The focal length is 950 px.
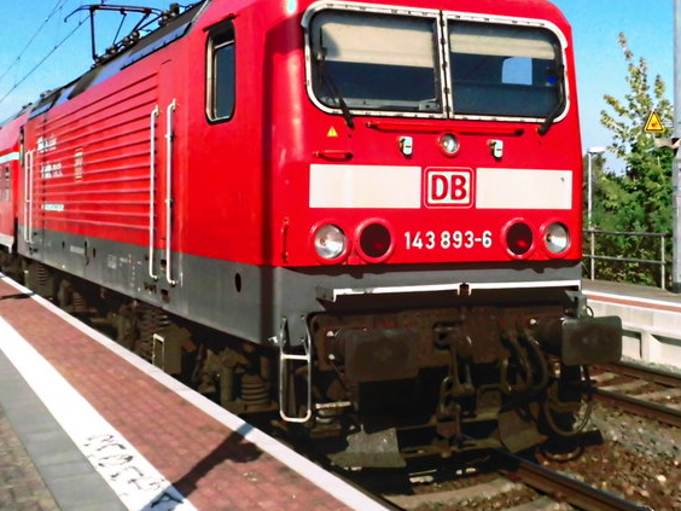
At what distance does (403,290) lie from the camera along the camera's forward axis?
6591 mm

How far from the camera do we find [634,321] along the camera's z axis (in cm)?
1207

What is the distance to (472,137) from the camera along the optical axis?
6.85m

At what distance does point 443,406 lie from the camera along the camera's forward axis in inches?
261

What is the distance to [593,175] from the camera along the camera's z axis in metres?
20.9

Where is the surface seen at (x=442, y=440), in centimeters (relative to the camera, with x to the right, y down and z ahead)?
(73, 130, 683)

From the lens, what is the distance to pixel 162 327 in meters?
9.70

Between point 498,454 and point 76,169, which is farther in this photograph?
point 76,169

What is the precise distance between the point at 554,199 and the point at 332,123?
199 centimetres

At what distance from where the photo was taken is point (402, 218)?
659 cm

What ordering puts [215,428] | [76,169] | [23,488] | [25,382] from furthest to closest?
1. [76,169]
2. [25,382]
3. [215,428]
4. [23,488]

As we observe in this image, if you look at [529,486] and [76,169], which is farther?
[76,169]

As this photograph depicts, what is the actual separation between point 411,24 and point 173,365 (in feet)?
13.8

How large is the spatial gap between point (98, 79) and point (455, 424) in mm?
7449

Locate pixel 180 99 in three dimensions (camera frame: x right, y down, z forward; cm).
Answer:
(-136, -133, 802)

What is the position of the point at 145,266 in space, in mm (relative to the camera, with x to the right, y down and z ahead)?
(-1886, 95, 9255)

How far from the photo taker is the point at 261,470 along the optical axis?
639cm

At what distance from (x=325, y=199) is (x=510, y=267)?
163cm

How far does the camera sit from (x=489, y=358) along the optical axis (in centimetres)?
669

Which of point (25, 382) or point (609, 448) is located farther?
point (25, 382)

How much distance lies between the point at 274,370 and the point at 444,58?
258cm

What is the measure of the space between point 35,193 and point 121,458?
10700mm

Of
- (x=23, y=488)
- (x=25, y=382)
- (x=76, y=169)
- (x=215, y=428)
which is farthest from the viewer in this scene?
(x=76, y=169)
